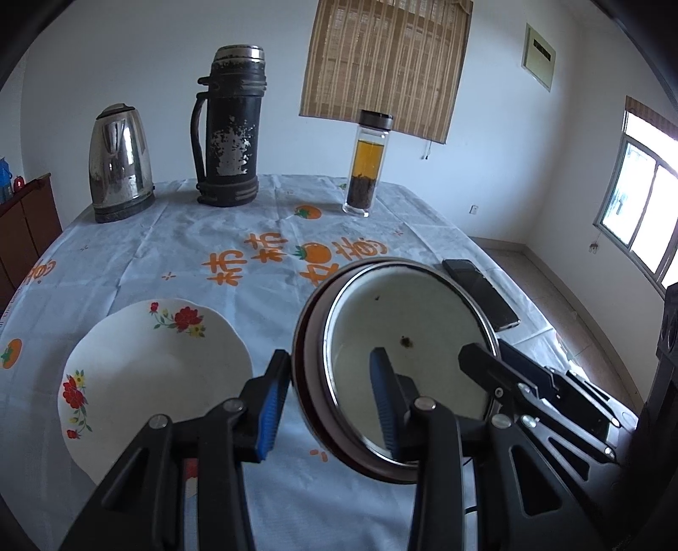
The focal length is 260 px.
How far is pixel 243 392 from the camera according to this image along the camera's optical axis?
8.6 cm

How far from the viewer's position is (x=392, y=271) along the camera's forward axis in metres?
0.14

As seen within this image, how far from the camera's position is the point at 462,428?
67 mm

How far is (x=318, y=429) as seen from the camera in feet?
0.28

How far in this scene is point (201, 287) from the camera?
287mm

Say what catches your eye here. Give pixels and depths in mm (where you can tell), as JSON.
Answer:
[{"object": "bowl", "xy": [406, 339], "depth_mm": 158}, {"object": "kettle", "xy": [120, 163]}, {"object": "black flask", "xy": [231, 126], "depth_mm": 371}, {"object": "flowered plate", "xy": [156, 364], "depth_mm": 187}, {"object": "tea bottle", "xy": [366, 165], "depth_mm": 460}]

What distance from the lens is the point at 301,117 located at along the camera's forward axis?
4.748ft

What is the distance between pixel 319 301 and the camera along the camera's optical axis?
11.6cm

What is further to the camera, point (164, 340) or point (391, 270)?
point (164, 340)

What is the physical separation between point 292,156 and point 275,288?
5.306 feet

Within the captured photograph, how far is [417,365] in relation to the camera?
15.6 centimetres

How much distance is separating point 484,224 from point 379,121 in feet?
8.24

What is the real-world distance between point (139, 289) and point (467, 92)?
238.4 centimetres

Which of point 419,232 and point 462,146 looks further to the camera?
point 462,146

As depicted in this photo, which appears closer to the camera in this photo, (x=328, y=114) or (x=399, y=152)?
(x=328, y=114)

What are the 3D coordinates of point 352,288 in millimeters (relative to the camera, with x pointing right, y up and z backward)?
(10, 1, -128)

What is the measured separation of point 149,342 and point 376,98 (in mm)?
1927

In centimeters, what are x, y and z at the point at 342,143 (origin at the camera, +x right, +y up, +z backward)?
(8.0, 103.6, -162.0)
